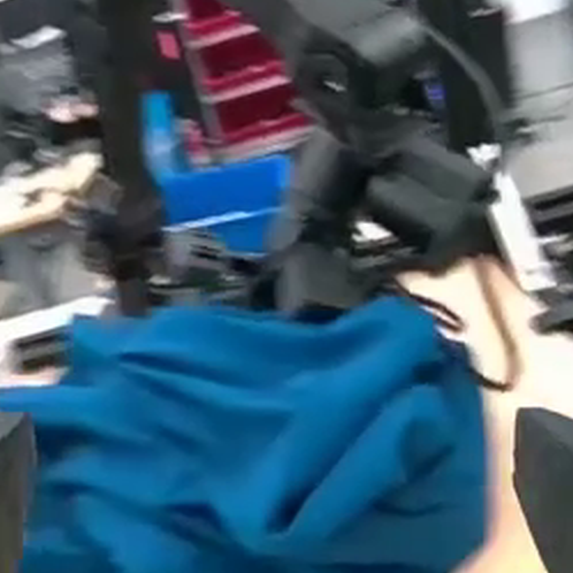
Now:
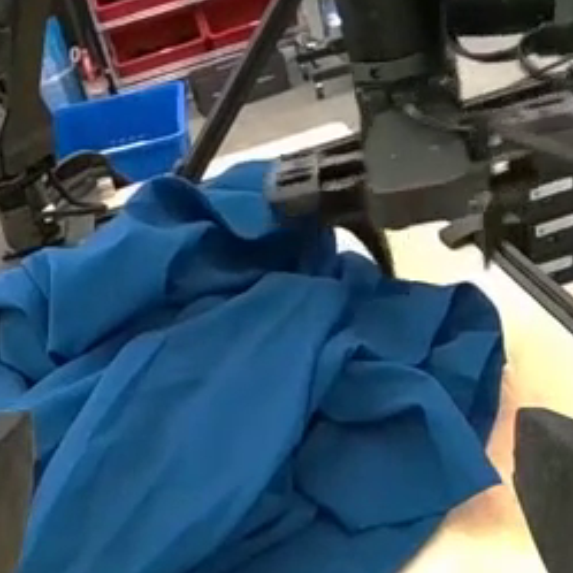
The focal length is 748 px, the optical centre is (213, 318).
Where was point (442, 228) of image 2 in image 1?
[535, 315]
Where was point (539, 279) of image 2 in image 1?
out of view
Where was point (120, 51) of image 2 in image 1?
[226, 123]
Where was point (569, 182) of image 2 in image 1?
out of view
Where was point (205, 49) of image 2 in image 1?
[308, 122]
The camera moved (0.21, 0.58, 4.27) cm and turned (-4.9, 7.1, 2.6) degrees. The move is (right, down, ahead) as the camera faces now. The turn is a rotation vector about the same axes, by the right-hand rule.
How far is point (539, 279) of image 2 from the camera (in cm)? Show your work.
Match in image 1: out of view, so can't triangulate
Depth by eye ≈ 49.2 cm
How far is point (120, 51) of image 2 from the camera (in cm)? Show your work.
Match in image 1: (226, 123)
Lens distortion: small
Without the rotation = (226, 123) rotated by (4.9, -7.1, -2.6) degrees = (121, 53)
Parallax in y = 53 - 51 = 2 px, too small to triangulate
Depth by eye ≈ 395.0 cm
